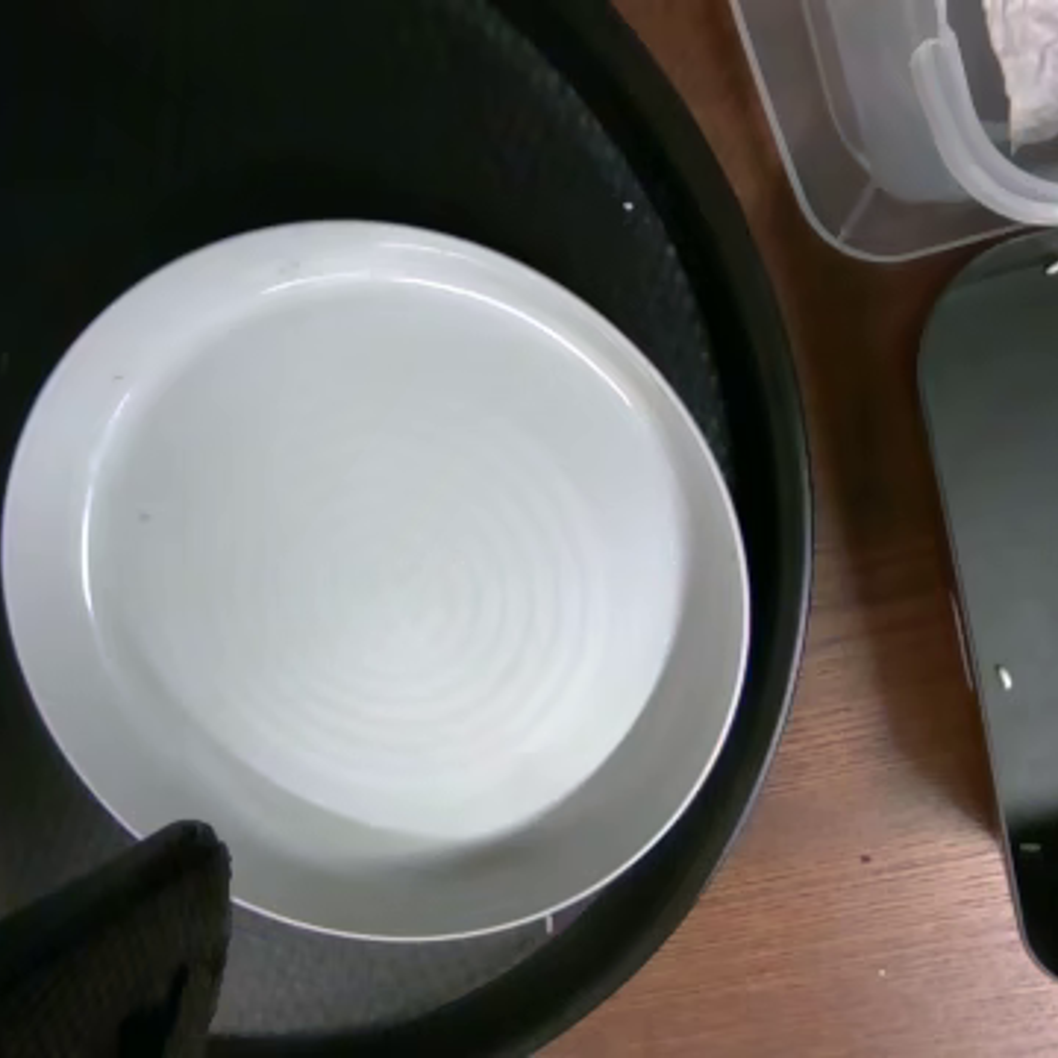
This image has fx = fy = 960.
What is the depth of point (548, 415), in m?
0.240
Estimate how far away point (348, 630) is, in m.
0.257
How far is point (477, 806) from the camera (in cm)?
26.9
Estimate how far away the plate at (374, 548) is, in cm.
23.2
